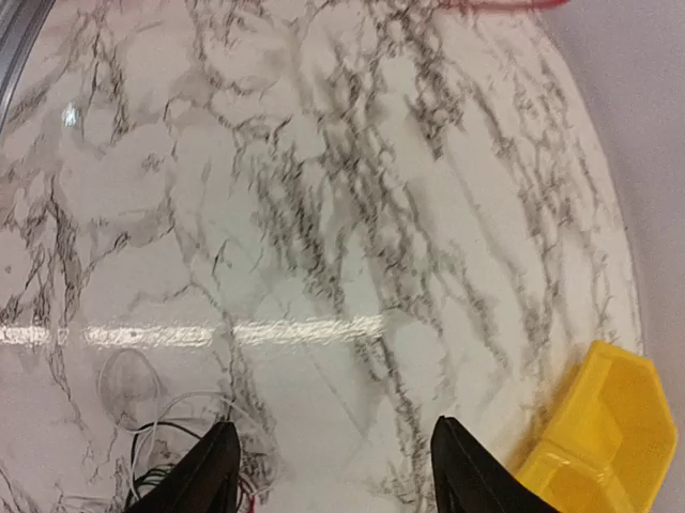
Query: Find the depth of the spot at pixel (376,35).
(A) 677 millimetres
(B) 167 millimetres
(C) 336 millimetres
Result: (C) 336 millimetres
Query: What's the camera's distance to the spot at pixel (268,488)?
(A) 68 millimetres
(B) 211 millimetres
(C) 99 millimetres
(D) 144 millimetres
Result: (B) 211 millimetres
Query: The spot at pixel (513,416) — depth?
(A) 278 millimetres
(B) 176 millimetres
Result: (A) 278 millimetres
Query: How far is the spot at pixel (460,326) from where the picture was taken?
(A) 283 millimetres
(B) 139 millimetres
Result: (A) 283 millimetres
